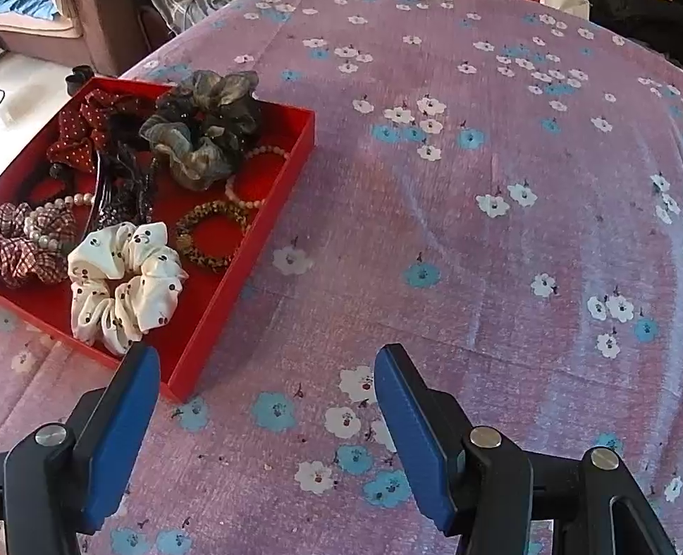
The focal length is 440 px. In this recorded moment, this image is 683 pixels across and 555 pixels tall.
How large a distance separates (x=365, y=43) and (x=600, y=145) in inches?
11.34

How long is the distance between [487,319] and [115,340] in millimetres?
231

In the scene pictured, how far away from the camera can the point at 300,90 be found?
398 millimetres

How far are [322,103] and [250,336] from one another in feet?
0.79

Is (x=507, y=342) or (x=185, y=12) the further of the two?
(x=185, y=12)

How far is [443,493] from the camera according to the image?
73mm

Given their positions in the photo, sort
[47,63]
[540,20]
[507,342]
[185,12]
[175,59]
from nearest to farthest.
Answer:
1. [507,342]
2. [175,59]
3. [540,20]
4. [185,12]
5. [47,63]

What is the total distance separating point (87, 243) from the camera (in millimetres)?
232

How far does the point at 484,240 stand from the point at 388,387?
8.91 inches

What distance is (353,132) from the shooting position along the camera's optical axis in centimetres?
36.5

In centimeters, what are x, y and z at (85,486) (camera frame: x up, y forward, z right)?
(-4.0, 6.2, -4.4)

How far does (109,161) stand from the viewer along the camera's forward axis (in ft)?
0.93

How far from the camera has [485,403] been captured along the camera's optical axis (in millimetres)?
244

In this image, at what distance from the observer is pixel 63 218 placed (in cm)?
27.4

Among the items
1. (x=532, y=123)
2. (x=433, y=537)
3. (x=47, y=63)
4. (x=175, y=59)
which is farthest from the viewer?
(x=47, y=63)

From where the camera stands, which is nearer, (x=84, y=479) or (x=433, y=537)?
(x=84, y=479)

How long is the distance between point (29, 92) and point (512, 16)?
7.709 ft

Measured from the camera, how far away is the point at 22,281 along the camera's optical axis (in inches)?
10.02

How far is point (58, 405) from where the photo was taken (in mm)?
223

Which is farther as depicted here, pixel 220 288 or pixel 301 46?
pixel 301 46

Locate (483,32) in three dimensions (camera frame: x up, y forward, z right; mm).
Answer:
(313, 486, 201)

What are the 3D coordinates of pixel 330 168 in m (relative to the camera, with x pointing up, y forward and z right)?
(0.087, 0.340, -0.008)

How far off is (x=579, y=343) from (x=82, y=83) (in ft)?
6.58
